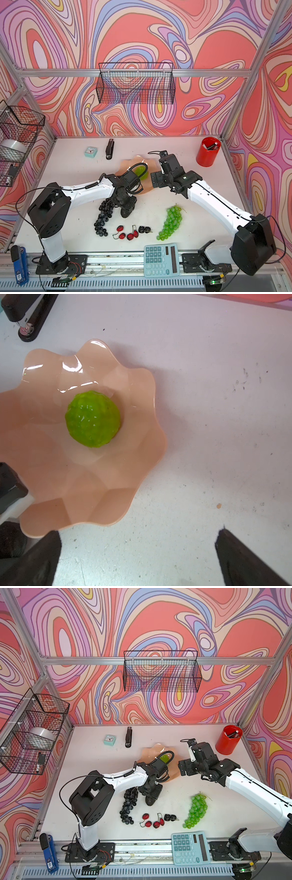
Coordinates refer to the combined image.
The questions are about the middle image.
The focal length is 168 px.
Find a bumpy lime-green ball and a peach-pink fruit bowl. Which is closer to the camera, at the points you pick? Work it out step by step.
Bumpy lime-green ball: pixel (93, 419), depth ≈ 21.3 cm
Peach-pink fruit bowl: pixel (90, 486), depth ≈ 24.5 cm
Compare the depths: 21.3 < 24.5
Closer: bumpy lime-green ball
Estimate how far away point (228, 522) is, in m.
0.244
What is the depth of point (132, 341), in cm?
32.9
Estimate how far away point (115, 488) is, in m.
0.229
